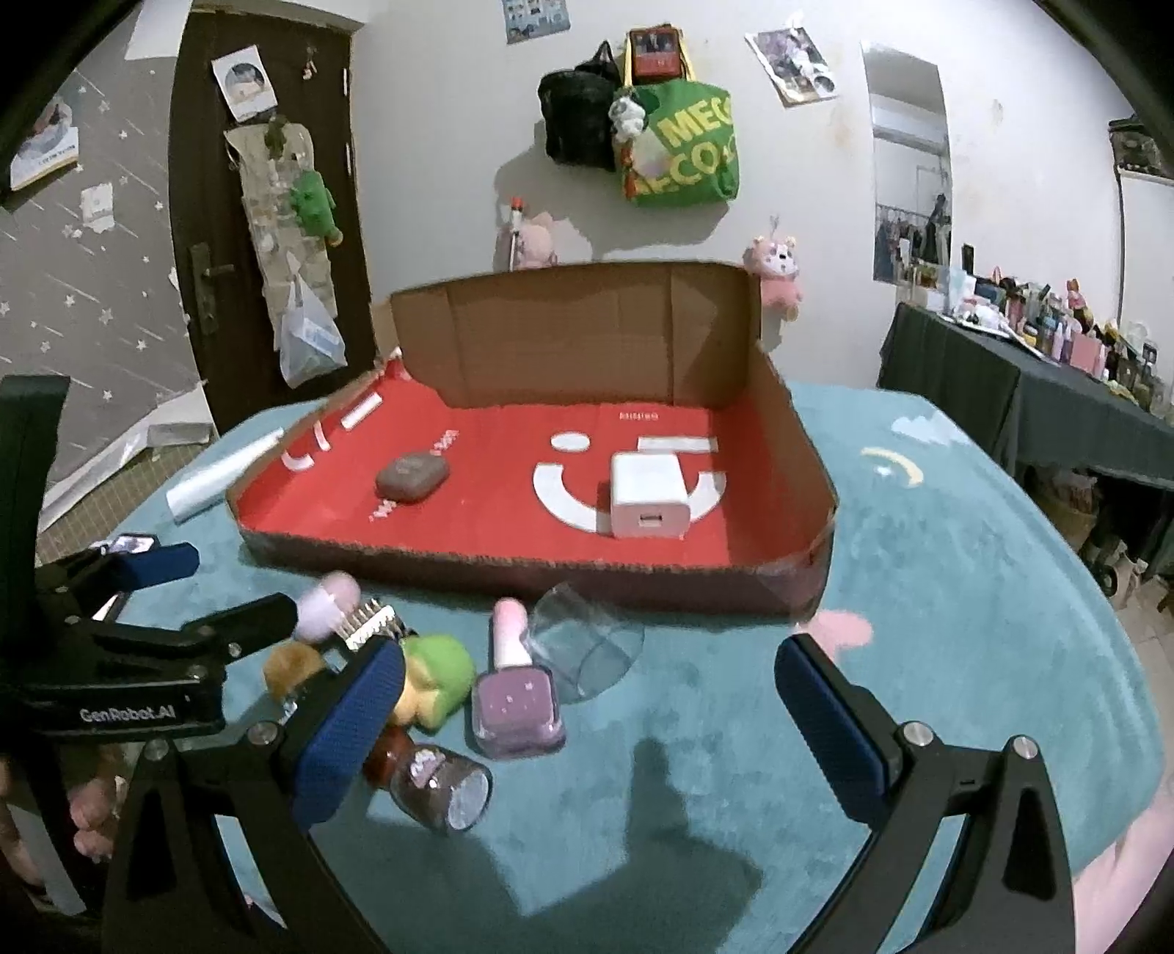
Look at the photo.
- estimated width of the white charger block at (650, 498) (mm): 44
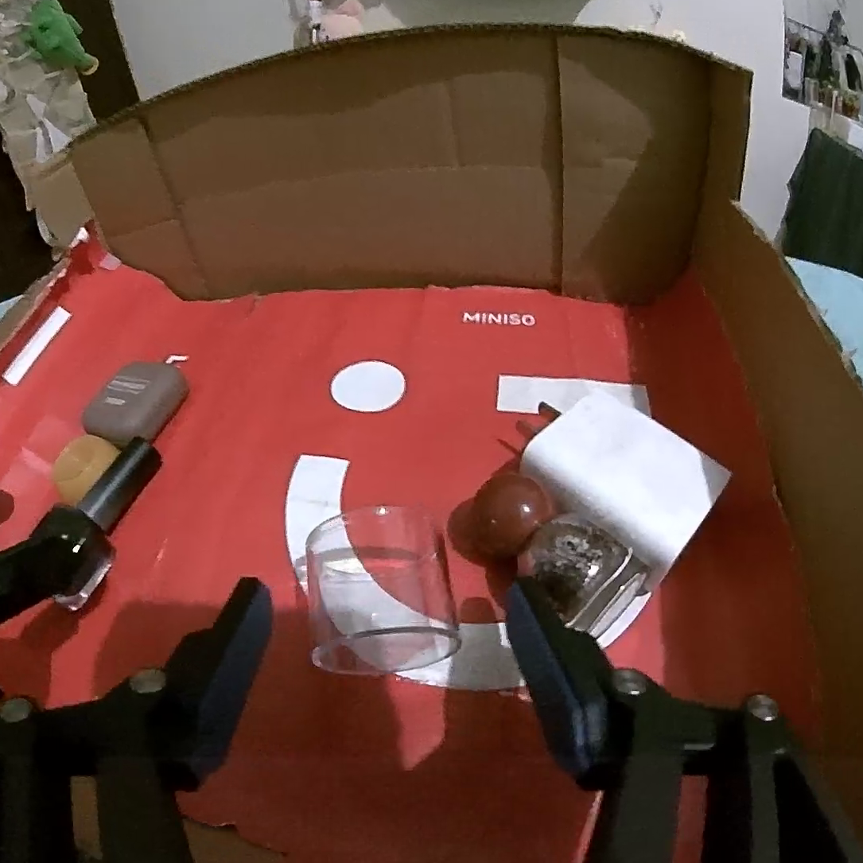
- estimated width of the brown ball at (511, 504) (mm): 27
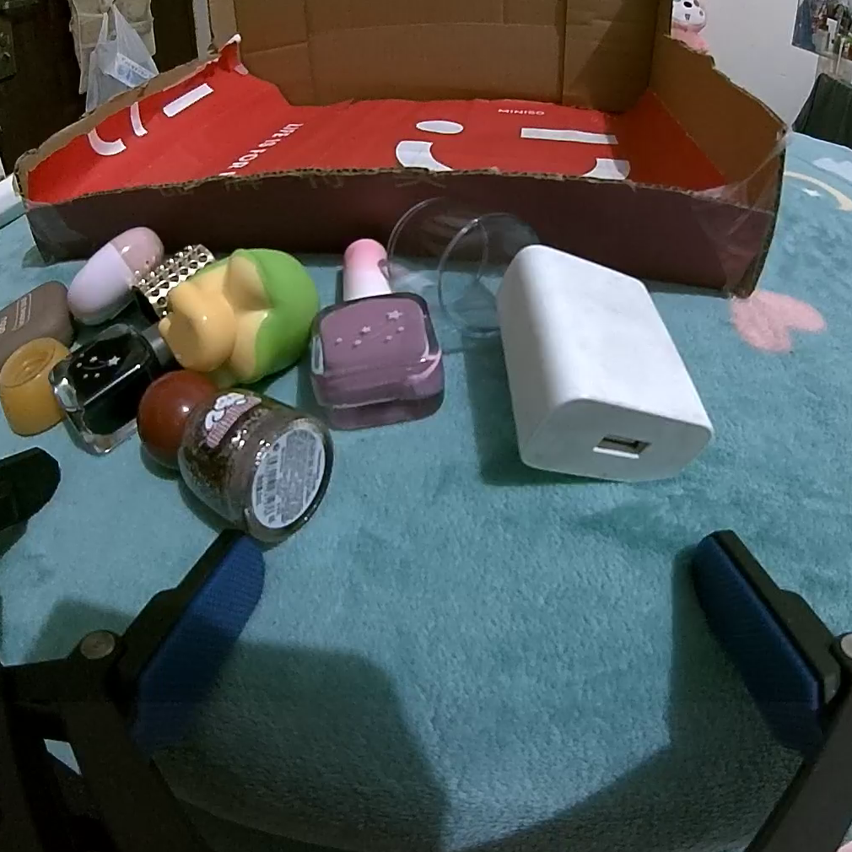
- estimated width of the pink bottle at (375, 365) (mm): 34
